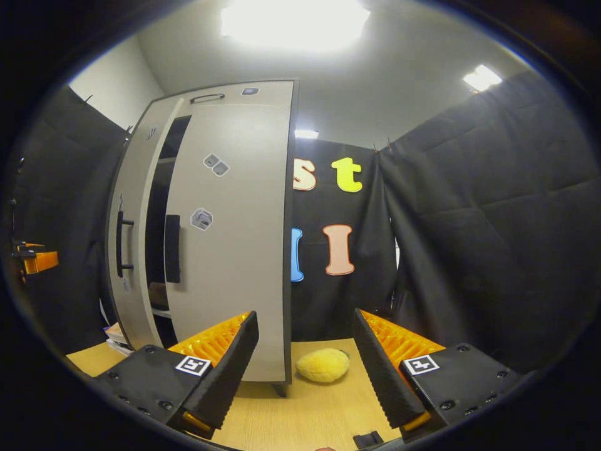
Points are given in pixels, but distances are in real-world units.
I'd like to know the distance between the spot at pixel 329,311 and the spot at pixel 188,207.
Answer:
Approximately 36.6 inches
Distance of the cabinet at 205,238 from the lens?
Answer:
Approximately 15.2 inches
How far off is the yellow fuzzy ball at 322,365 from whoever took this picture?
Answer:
Approximately 21.6 inches
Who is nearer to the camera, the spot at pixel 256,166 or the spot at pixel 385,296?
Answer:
The spot at pixel 256,166
